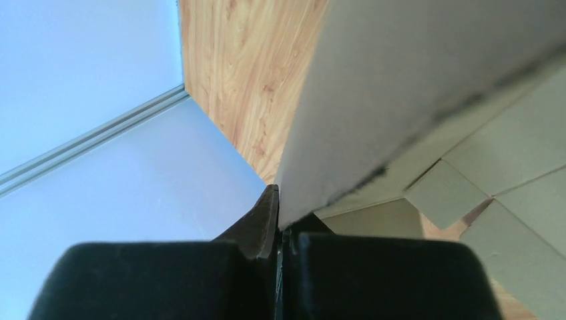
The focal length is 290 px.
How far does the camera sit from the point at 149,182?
0.69m

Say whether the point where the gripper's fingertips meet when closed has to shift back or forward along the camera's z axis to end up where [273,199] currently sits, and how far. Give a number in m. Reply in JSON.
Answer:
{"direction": "back", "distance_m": 0.031}

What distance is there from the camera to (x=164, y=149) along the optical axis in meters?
0.73

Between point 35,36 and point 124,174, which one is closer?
point 35,36

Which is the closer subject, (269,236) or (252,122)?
(269,236)

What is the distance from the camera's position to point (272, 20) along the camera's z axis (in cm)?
36.1

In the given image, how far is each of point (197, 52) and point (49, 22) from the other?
0.757 feet

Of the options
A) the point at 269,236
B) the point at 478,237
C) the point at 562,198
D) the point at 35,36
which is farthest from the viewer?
the point at 35,36

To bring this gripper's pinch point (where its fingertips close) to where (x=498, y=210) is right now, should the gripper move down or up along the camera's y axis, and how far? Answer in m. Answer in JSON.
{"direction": "down", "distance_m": 0.028}

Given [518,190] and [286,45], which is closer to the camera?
[518,190]

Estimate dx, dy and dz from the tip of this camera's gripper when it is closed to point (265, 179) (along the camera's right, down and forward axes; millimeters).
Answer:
(-29, 33, 537)

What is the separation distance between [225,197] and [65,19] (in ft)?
1.52

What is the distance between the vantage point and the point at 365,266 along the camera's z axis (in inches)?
1.26

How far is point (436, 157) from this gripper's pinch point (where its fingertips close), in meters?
0.17

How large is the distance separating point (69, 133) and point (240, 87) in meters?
0.42

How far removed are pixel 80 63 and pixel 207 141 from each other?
0.33 m

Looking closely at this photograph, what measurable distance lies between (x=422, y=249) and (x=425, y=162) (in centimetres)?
24.0

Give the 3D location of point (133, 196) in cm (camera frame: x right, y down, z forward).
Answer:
(-34.3, 8.9, 66.7)

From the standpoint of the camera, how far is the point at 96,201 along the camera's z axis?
64.5 cm

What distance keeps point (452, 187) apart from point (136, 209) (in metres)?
0.64

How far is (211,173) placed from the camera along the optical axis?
73.4cm

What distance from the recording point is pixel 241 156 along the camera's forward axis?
0.77 meters

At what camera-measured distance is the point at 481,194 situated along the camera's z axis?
25.5cm

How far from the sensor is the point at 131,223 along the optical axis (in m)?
0.65

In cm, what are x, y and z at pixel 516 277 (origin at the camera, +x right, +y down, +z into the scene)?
(20.5, 10.3, 24.5)

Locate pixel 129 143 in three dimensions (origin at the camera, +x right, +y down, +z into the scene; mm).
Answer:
(-376, -37, 711)

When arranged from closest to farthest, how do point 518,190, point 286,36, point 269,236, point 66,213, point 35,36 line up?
point 269,236
point 518,190
point 286,36
point 35,36
point 66,213
